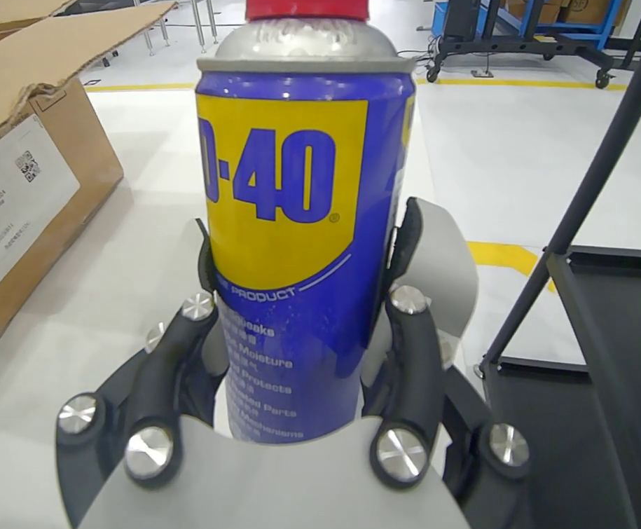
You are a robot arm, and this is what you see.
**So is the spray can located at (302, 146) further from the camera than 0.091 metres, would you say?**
No.

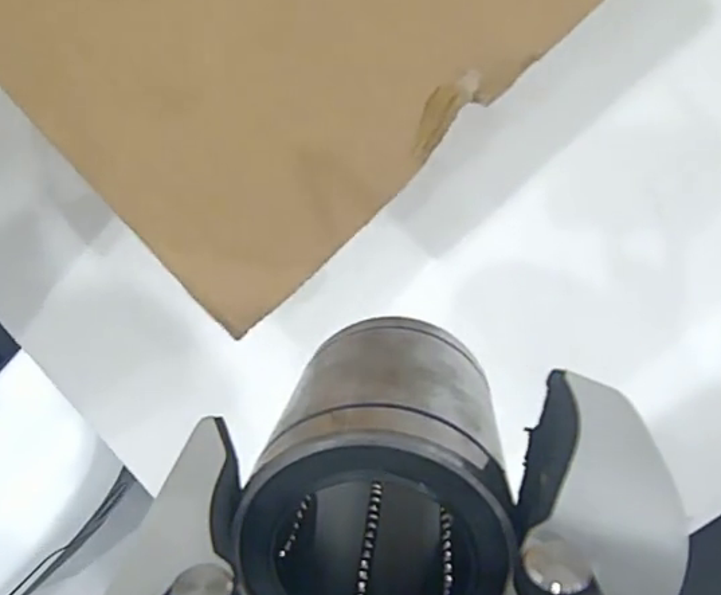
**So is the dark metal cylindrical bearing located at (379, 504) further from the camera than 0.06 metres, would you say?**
Yes.

